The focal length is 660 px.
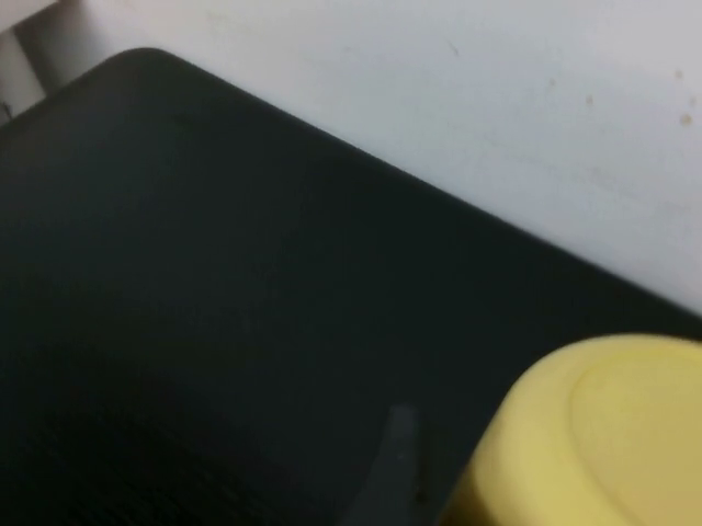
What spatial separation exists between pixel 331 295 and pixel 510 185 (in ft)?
0.335

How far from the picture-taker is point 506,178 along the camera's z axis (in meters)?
0.321

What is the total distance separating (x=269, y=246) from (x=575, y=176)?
0.149 metres

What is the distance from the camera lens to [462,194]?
1.122ft

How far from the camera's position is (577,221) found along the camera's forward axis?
315mm

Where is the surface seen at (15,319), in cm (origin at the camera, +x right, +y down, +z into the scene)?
(-15.7, 2.3, 32.1)

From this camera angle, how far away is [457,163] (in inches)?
13.14

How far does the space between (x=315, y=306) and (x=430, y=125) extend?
0.107 metres

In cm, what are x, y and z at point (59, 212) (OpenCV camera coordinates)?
(-15.2, -3.2, 36.0)

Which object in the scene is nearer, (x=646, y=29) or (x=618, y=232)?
(x=646, y=29)

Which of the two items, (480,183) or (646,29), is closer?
(646,29)

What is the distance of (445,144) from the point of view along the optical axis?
0.330m

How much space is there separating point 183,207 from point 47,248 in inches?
2.83

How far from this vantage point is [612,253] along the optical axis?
316mm

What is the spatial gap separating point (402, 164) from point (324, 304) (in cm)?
9.4

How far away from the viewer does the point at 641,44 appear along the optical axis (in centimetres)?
25.0

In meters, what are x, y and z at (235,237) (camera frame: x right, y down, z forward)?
(-0.055, -0.018, 0.340)

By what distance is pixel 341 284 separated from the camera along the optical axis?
0.318 meters

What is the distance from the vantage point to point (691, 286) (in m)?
0.304

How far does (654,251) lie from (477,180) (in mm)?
87

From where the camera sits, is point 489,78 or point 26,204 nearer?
point 489,78
